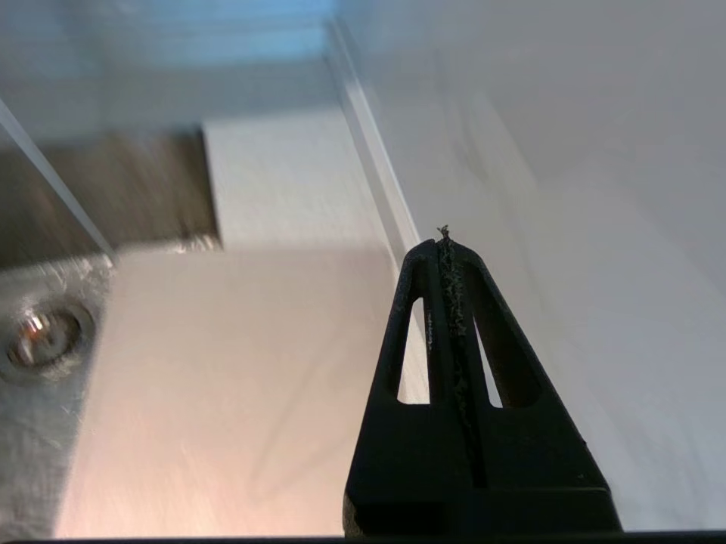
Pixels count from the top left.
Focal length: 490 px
the point at <530, 257> distance to camera: 25.8 cm
nearest to cam (the point at <577, 245>|the point at <372, 243>): the point at <577, 245>
farther from camera (the point at <236, 503> vs the point at <569, 167>): the point at <236, 503>
straight-line distance the point at <315, 196> to the point at <569, 167>: 34.9 cm
the point at <315, 196> depth value: 52.8 cm
the point at <91, 134> depth estimate: 56.9 cm
